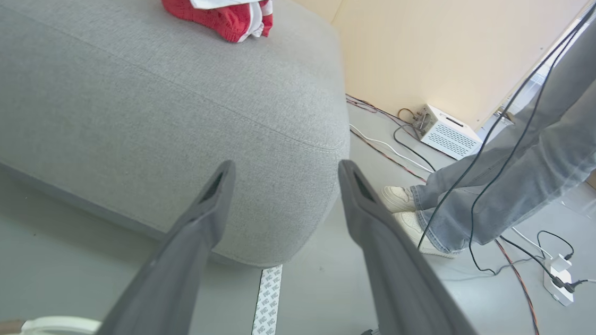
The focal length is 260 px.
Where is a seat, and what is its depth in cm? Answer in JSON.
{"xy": [128, 92], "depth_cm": 30.6}
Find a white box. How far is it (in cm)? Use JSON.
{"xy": [444, 131], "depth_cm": 142.1}
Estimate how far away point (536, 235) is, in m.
1.112
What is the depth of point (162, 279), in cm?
6.2
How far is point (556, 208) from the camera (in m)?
1.405
